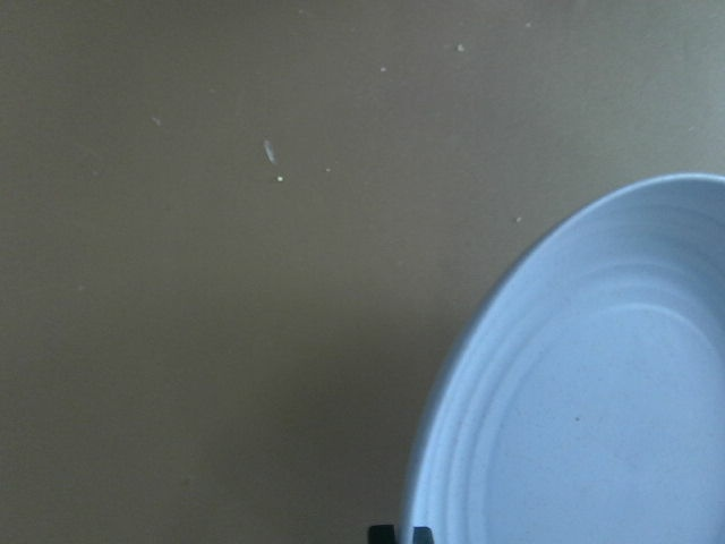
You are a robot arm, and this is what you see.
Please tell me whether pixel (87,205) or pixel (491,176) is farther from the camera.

pixel (491,176)

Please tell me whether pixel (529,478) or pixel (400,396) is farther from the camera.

pixel (400,396)

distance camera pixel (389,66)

9.0 in, roughly.

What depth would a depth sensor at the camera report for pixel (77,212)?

7.9 in or so.

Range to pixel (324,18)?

8.7 in.

